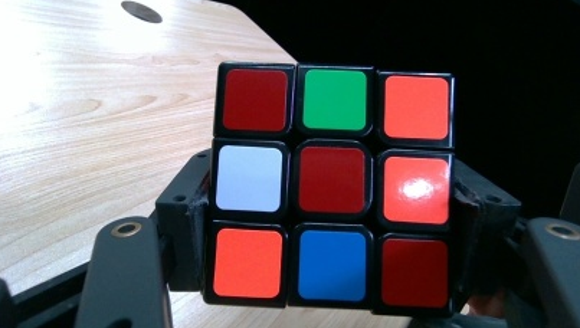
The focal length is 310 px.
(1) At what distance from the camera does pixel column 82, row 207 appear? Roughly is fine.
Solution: 181 mm.
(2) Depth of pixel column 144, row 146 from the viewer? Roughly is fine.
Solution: 239 mm.
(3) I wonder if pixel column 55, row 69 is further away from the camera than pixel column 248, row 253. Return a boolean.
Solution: True
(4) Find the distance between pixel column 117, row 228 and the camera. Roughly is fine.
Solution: 70 mm.
